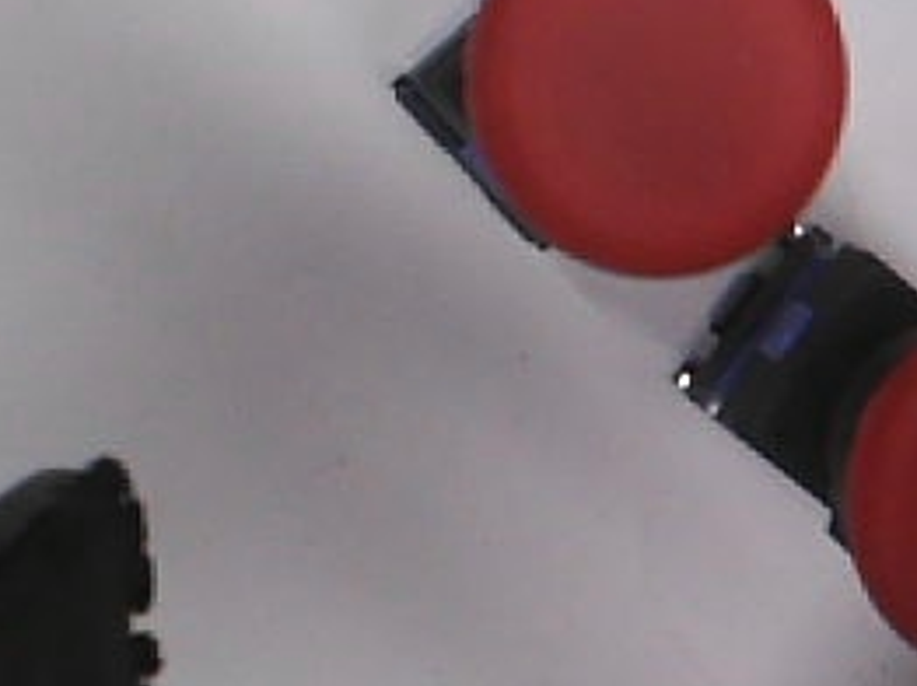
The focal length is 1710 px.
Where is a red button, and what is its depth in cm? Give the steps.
Location: (656, 57)
Opposite edges: (467, 80), (845, 80)
Size in the image = 845 − 467 = 378 px
True size ≈ 3.8 cm
Distance = focal length × true size ÷ size in the image = 1710 × 3.8 ÷ 378 = 17.2 cm
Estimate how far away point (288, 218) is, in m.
0.235
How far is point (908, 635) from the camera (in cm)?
18.2
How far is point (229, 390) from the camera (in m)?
0.235
